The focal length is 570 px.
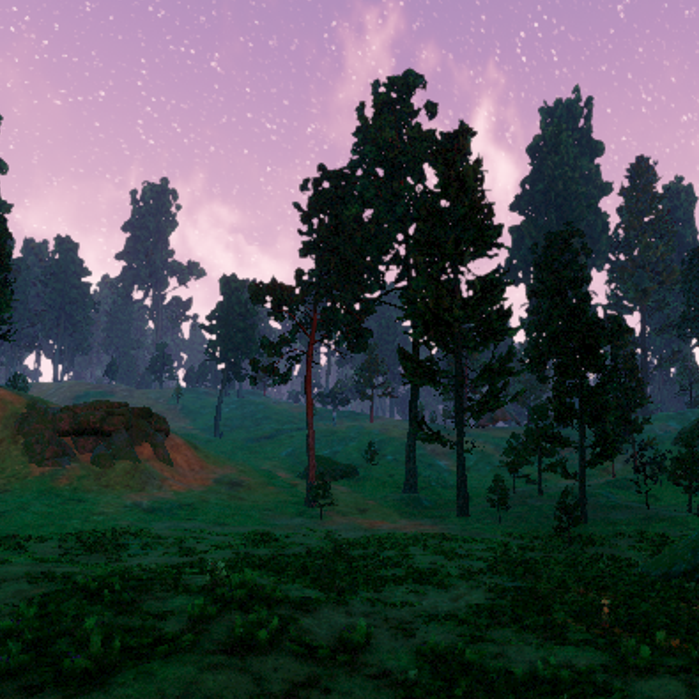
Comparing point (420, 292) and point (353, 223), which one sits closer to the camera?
point (420, 292)

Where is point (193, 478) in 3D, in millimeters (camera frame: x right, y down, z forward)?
(-14160, 12133, 52587)

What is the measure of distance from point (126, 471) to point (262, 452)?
28338 mm

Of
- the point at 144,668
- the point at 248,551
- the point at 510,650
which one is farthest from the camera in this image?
the point at 248,551

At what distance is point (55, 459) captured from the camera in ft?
157

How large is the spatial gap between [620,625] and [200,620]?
1036 centimetres

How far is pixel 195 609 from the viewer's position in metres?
9.73

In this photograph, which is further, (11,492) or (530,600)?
(11,492)

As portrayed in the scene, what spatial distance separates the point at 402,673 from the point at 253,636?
2.85m

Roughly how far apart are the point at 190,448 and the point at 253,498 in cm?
1189

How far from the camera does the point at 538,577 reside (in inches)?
853

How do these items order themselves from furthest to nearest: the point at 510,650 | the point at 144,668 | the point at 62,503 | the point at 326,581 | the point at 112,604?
1. the point at 62,503
2. the point at 326,581
3. the point at 510,650
4. the point at 112,604
5. the point at 144,668

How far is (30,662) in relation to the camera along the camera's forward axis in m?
7.83

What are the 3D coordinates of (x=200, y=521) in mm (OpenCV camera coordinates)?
(-10419, 12322, 40052)

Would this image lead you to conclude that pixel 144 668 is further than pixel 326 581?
No

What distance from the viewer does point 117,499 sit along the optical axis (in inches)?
1689

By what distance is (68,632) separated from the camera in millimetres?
9270

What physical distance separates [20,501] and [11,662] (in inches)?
1502

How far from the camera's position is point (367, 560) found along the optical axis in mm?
24974

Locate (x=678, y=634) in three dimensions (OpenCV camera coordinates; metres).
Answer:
(7.74, 6.69, 11.94)

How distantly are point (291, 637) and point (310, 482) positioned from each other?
37707 millimetres

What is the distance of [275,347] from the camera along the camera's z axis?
165 ft

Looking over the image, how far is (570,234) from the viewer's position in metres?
49.3
